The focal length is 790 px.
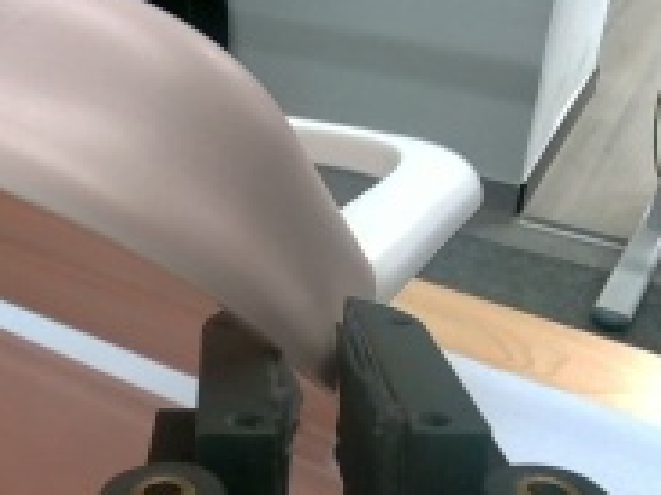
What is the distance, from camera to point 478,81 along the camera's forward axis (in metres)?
1.716

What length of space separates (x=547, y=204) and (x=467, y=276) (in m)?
0.355

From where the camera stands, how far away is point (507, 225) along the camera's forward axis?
5.832ft

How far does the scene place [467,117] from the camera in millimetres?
1765

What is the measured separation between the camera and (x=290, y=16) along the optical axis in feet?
5.971

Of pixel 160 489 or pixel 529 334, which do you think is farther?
pixel 529 334

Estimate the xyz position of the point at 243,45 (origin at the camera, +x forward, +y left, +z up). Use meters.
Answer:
(1.906, 0.212, 0.478)

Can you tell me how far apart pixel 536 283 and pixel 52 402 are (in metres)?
1.434

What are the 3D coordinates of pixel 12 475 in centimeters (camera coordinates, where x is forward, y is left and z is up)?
(29.5, 12.7, -9.1)

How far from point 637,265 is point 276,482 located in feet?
5.342

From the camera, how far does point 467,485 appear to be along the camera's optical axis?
7.6 cm

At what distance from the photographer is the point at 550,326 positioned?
49.4 centimetres

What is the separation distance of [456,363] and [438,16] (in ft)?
4.462

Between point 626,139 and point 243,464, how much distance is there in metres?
2.218

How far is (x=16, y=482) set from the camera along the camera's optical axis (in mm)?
297

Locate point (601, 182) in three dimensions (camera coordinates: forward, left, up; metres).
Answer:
(1.946, -0.627, 0.147)

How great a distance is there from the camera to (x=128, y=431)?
0.240 meters

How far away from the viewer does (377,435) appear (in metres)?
0.079

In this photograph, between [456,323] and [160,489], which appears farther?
[456,323]

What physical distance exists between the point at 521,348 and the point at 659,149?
176.9cm
